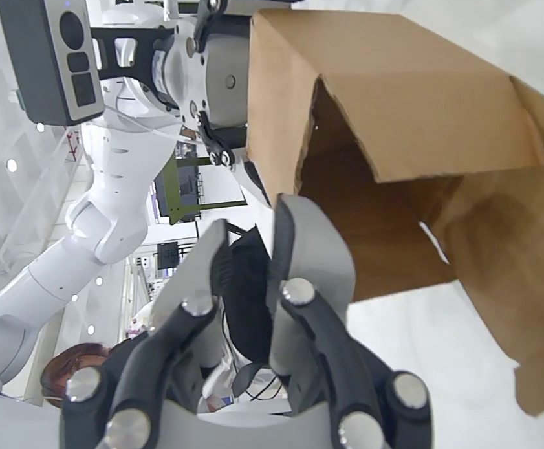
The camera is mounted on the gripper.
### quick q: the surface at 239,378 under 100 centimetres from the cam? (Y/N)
Y

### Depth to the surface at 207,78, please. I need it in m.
Roughly 0.184 metres

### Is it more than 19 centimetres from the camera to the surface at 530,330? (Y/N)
N

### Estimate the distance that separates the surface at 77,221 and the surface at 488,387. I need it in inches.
Roughly 21.0 inches

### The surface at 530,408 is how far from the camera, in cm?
Roughly 12.2 centimetres

